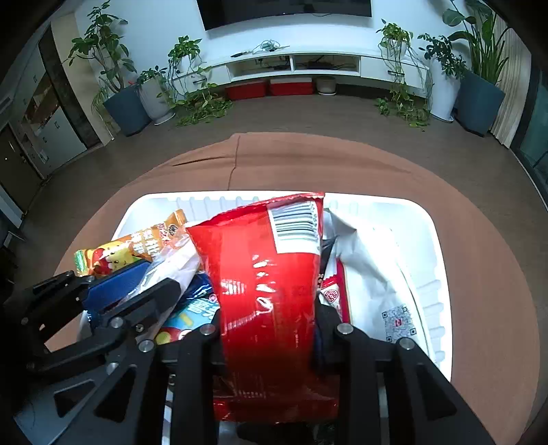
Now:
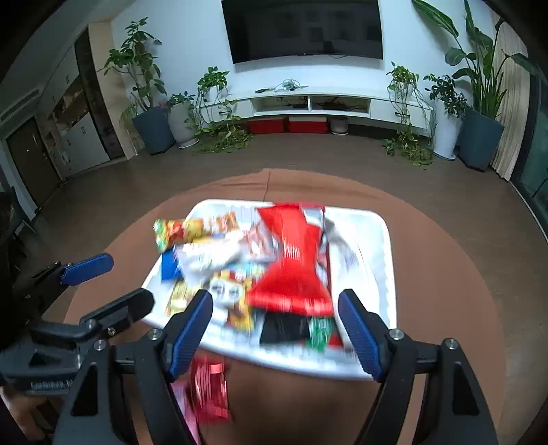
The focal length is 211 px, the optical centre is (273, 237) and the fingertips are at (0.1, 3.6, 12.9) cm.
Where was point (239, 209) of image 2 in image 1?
[190, 203]
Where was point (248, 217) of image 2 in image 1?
[204, 214]
